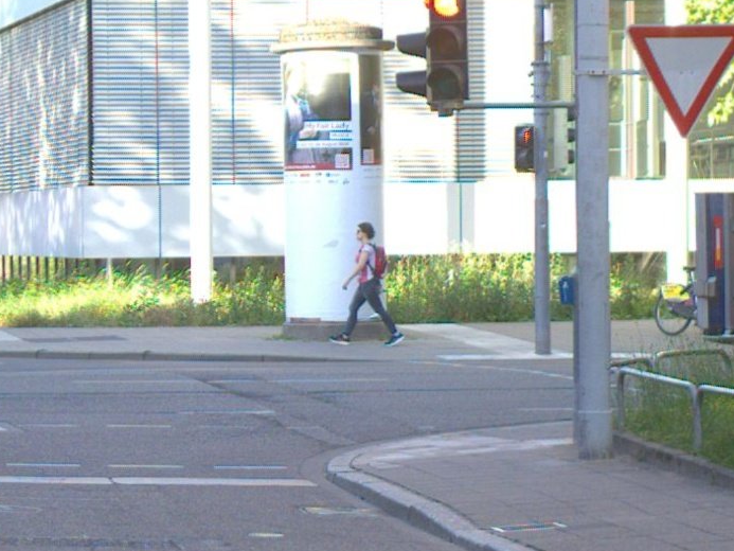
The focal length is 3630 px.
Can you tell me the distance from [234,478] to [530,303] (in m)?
29.0

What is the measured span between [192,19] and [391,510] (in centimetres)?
3743

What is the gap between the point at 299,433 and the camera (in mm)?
28301

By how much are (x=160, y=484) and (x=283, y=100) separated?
36.3 metres

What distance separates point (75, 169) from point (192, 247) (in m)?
6.34

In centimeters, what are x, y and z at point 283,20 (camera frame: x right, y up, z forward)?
(-136, 413, 5915)

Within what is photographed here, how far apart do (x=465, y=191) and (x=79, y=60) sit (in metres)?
7.92

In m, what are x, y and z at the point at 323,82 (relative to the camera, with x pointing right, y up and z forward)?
(-0.57, 2.55, 48.21)

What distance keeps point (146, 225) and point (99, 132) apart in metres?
3.30

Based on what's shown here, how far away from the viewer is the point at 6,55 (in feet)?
244

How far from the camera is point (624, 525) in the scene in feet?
64.2

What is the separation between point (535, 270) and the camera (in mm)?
53734

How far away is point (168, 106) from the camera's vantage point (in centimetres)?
5881

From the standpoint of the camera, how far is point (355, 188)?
48048 millimetres

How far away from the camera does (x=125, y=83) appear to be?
58.6 m

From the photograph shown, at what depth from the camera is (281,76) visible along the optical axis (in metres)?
59.2

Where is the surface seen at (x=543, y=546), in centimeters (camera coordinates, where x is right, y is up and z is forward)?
(90, -136, 1849)

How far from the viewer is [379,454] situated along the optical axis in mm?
26464
